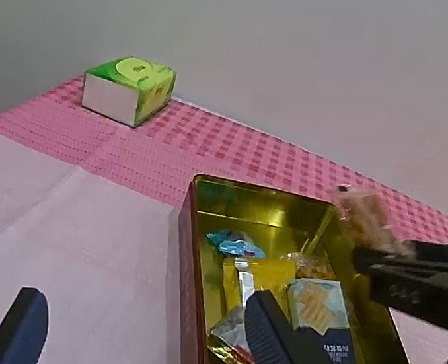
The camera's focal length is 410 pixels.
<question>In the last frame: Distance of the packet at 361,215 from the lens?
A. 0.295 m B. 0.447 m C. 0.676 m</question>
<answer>A</answer>
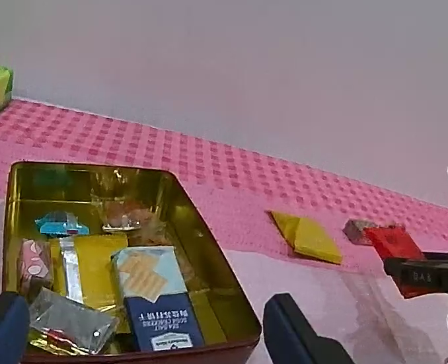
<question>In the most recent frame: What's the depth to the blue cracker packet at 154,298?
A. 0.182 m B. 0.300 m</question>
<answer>B</answer>
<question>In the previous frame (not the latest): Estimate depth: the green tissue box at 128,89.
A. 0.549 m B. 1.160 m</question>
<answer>A</answer>
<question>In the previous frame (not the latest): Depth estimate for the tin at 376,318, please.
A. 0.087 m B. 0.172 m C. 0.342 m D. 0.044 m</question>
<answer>C</answer>
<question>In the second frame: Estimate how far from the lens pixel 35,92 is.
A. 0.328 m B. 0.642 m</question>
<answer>B</answer>
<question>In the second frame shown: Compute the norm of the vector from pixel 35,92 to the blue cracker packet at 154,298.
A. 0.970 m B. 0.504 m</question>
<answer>B</answer>
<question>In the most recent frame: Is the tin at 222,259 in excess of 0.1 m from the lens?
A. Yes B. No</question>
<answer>A</answer>
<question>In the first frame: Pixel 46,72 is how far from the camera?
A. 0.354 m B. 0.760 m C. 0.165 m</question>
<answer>B</answer>
